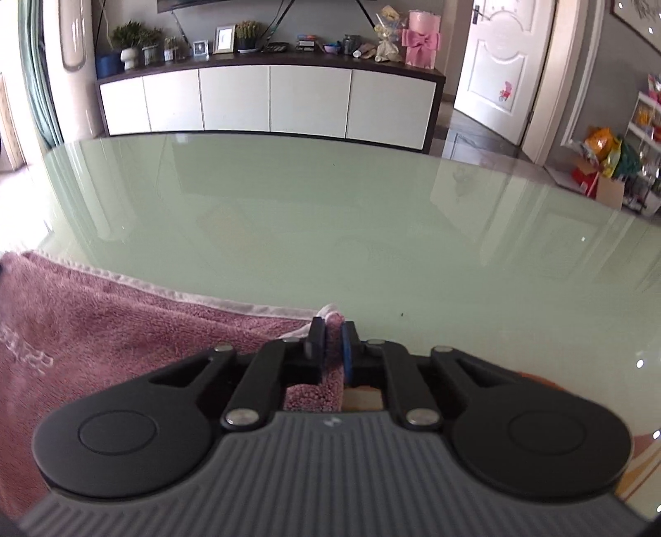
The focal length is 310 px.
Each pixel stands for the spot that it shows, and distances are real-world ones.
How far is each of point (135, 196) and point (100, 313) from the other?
0.18 meters

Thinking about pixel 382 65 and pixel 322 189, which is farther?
pixel 382 65

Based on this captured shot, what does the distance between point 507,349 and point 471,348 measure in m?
0.03

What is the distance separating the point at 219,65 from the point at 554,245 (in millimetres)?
1563

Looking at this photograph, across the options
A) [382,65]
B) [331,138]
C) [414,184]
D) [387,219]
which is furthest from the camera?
[331,138]

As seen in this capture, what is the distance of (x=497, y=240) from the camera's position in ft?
0.86

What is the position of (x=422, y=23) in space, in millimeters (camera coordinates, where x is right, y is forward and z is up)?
(398, 1108, 1100)

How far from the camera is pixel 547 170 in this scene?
1.59 meters

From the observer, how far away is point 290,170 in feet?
1.04

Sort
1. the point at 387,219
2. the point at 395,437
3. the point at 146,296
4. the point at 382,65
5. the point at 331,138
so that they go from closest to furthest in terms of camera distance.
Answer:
1. the point at 395,437
2. the point at 146,296
3. the point at 387,219
4. the point at 382,65
5. the point at 331,138

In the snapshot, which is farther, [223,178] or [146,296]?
[223,178]

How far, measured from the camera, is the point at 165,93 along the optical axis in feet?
4.36

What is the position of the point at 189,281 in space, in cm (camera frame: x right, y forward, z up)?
(-10.6, 20.1, -1.8)

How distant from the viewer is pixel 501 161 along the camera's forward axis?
1624mm

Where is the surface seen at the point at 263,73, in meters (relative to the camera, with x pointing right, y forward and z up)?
(-0.352, 1.242, 0.866)

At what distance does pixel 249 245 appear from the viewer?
0.763ft

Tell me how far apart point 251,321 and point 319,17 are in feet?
5.59

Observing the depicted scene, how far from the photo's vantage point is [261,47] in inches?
54.73

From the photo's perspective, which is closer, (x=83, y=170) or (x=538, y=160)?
(x=83, y=170)

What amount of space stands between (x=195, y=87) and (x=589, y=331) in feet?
5.73

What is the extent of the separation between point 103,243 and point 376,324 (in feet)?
0.81

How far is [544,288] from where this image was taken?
0.22 metres

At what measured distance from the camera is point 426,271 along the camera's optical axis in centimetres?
22.7
